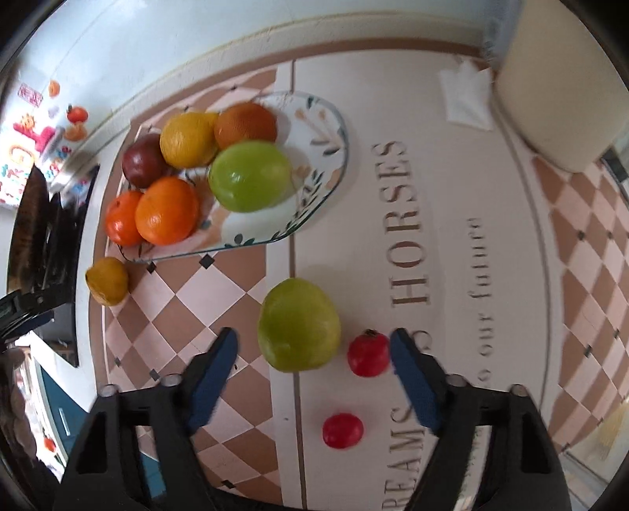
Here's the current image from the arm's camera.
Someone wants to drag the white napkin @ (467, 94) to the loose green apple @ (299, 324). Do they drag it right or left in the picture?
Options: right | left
left
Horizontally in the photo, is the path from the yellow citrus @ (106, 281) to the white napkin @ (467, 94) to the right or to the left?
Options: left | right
right
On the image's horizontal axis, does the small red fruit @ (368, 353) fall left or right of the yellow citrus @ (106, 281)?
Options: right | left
right
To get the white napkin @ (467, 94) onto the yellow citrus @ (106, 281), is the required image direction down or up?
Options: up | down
down
